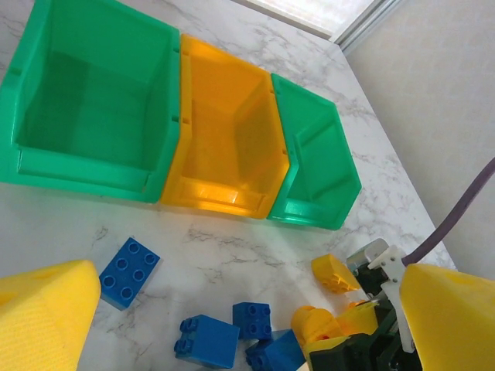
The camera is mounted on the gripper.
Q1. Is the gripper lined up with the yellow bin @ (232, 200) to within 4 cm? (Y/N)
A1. N

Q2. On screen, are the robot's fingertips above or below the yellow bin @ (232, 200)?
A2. below

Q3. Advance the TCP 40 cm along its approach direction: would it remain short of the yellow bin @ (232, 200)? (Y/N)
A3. N

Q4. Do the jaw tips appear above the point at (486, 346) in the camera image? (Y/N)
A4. Y

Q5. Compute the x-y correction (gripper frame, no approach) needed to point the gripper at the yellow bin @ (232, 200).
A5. 1.8 cm to the left / 9.2 cm down

